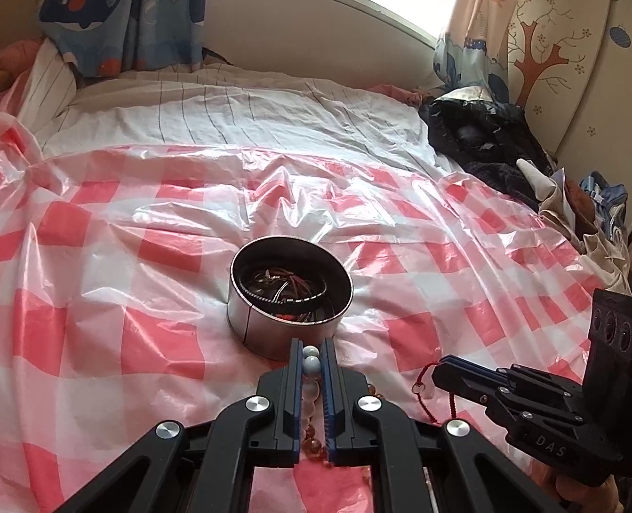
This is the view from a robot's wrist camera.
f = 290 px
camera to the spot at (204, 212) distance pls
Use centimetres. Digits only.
28.9

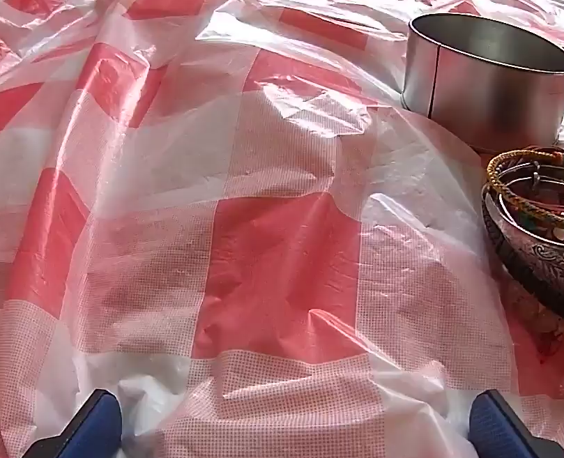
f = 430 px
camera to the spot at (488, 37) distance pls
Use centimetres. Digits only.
23.8

